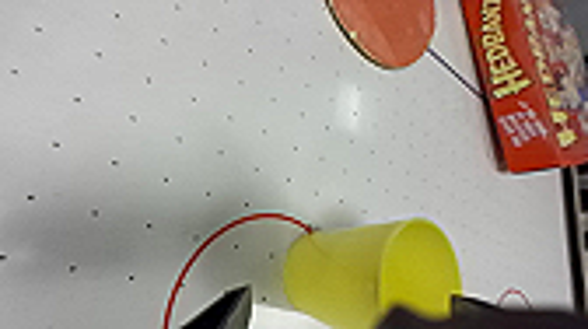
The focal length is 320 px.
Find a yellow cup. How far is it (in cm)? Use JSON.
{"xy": [372, 274], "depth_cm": 14.3}
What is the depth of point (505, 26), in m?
0.39
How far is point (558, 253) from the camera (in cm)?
48.7
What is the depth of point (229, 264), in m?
0.18
